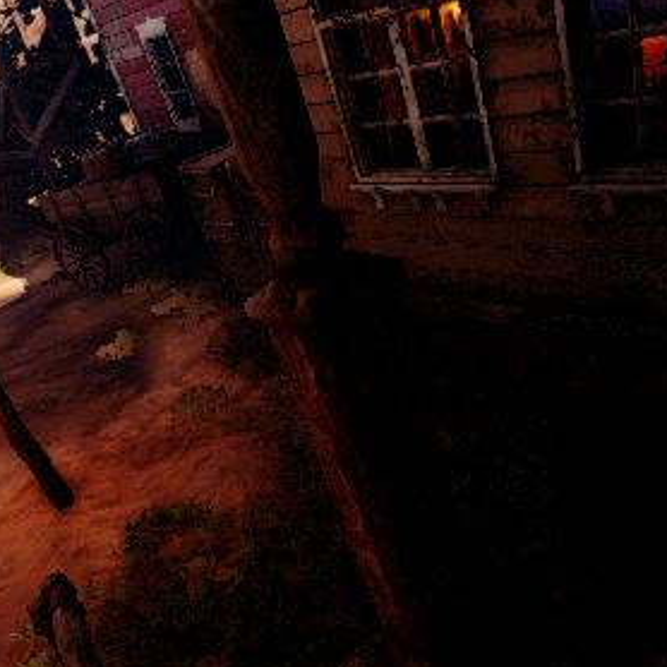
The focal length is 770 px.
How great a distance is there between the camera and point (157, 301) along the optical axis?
11.6 meters

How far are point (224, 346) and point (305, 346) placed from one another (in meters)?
6.34

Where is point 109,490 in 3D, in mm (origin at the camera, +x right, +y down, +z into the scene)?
(-2081, 1481, 6960)

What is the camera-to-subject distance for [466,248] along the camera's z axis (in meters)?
5.69

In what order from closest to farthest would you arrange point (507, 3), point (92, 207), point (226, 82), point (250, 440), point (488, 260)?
point (226, 82), point (507, 3), point (488, 260), point (250, 440), point (92, 207)

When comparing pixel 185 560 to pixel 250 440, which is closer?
pixel 185 560

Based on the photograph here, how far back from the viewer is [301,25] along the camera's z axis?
594 cm

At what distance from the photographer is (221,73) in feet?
6.41

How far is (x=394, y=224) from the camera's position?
617 centimetres

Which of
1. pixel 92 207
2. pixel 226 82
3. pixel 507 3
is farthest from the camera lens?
pixel 92 207

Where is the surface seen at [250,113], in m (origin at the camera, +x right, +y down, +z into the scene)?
(-0.20, -0.52, 1.98)

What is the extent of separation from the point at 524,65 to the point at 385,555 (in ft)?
10.6

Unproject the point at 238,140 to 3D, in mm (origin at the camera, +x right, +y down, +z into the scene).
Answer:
(-239, -467, 2028)

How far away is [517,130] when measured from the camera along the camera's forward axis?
4889mm

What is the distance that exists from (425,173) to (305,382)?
12.0 ft

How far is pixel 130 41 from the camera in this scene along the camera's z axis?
14.0 m

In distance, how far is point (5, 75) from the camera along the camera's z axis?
1543 centimetres

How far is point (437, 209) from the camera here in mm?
5718

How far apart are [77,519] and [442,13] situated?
5.96m

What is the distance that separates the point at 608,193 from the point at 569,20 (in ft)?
2.99

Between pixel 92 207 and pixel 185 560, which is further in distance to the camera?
pixel 92 207

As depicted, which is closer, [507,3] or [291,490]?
[507,3]

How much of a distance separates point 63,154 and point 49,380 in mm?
11622
